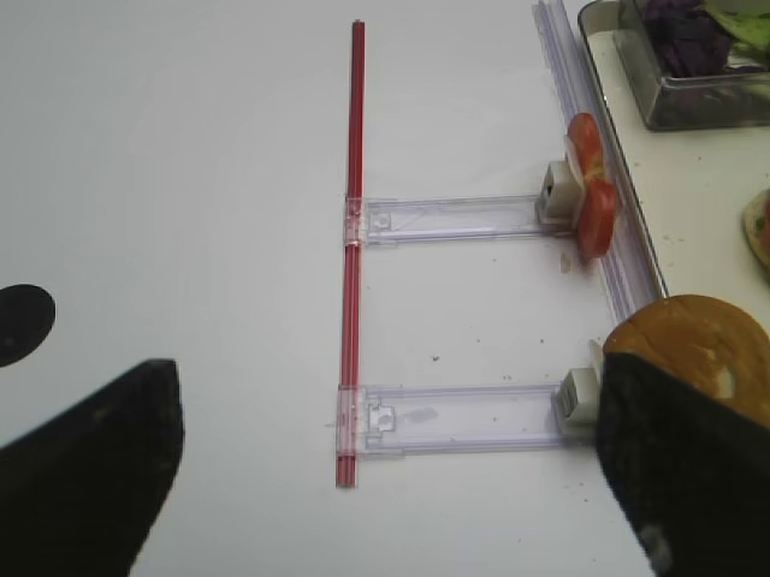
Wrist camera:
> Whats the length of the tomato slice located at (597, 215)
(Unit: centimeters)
4.6 centimeters
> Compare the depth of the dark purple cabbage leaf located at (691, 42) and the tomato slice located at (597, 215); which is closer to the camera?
The tomato slice
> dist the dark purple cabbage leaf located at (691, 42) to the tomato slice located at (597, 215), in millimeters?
218 millimeters
